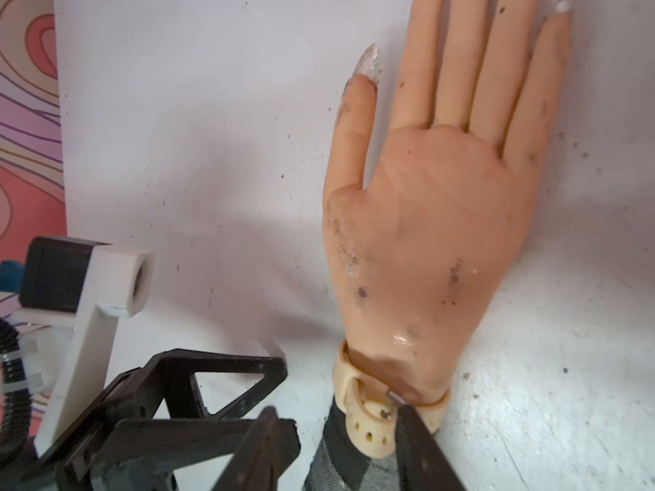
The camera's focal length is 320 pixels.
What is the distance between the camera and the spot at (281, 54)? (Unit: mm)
216 mm.
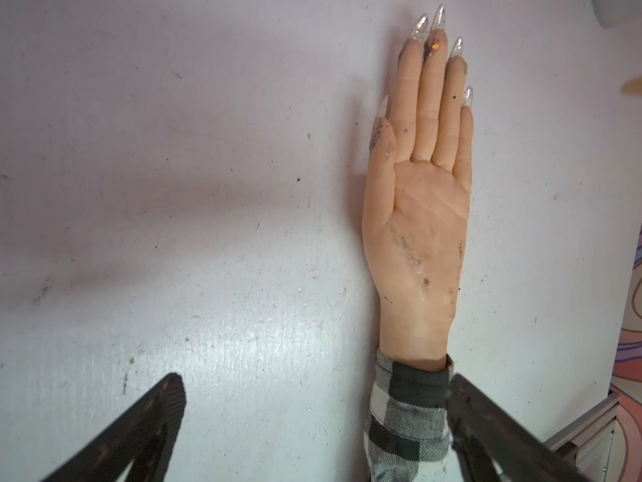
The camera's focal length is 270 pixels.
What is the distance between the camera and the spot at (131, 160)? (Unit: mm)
117 mm.
